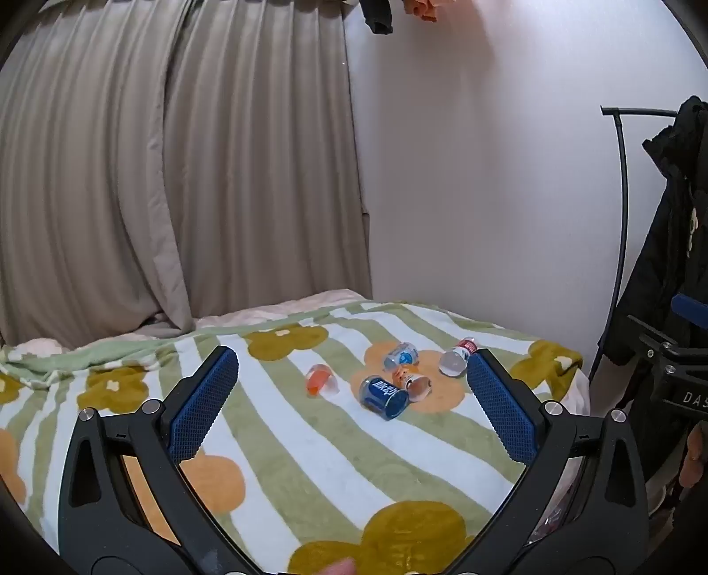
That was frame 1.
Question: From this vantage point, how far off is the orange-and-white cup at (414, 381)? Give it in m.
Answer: 0.505 metres.

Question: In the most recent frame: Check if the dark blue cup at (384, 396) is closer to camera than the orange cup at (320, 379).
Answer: Yes.

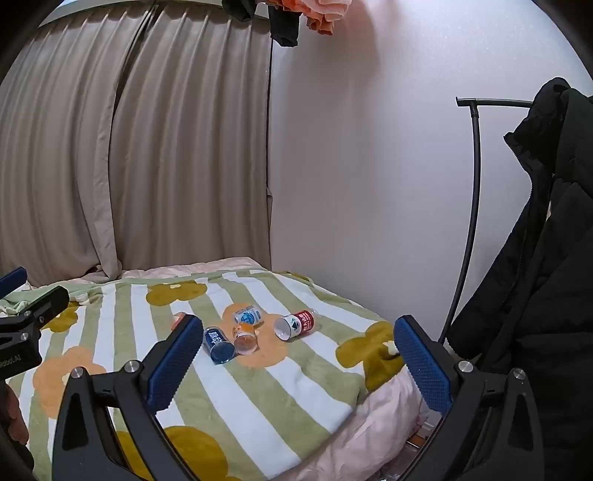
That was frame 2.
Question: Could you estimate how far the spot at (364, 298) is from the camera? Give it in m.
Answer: 0.889 metres.

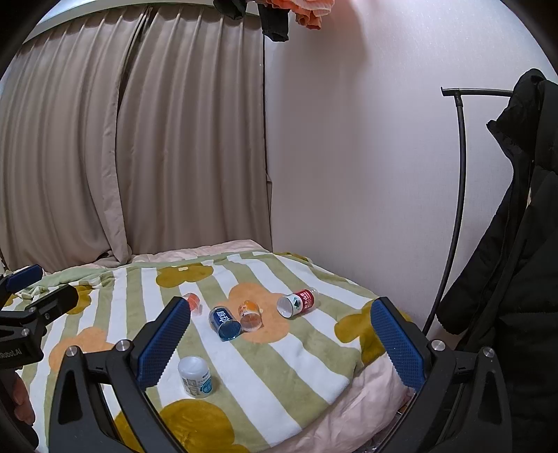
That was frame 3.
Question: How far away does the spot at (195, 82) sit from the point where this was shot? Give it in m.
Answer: 1.033 metres.

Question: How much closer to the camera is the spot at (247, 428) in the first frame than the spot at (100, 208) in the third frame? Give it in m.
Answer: 0.350 metres.

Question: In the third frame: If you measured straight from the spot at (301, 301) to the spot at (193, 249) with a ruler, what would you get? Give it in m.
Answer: 0.837 metres.

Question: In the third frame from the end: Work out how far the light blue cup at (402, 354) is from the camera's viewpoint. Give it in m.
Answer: 0.601 metres.

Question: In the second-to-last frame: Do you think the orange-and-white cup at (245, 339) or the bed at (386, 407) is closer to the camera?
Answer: The bed.

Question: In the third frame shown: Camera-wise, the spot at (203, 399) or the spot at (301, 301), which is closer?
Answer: The spot at (203, 399).

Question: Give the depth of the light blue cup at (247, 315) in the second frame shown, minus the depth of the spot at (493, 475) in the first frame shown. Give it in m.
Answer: 0.312 metres.

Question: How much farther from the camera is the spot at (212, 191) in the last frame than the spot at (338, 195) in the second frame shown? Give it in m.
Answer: 0.333 metres.

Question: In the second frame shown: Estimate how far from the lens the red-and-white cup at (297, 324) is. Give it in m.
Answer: 0.560 metres.

